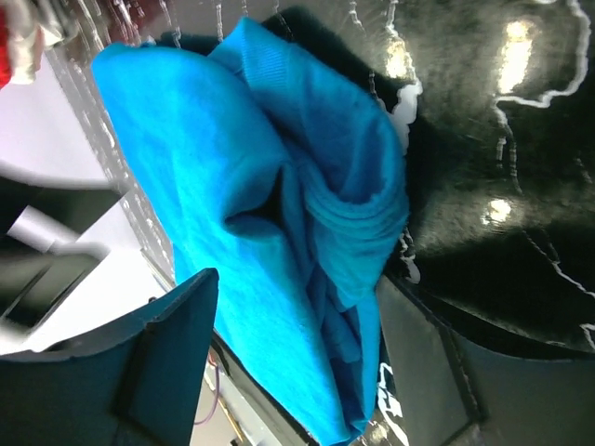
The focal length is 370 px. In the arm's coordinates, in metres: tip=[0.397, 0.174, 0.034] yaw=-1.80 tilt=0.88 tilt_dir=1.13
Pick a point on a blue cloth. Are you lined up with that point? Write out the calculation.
Blue cloth: pixel (265, 162)
Spot straight below the gripper: (296, 274)
Gap right in the image ≈ -0.003 m
Gap up in the image ≈ 0.055 m
Image right, in the arm's axes = (cos(yaw), sin(yaw)) = (cos(-1.80), sin(-1.80)) = (-0.227, -0.974)
Image up, in the arm's axes = (-sin(yaw), cos(yaw)) = (0.974, -0.227)
Move = gap right · image right + gap up · image up = -0.003 · (-0.227, -0.974) + 0.055 · (0.974, -0.227) = (0.054, -0.010) m
Target = tip + move = (0.397, 0.174) + (0.054, -0.010) = (0.451, 0.164) m
Length of the move = √(0.054² + (-0.010)²) = 0.055 m
Lined up (within 0.02 m)? 0.055 ≥ 0.02, so no
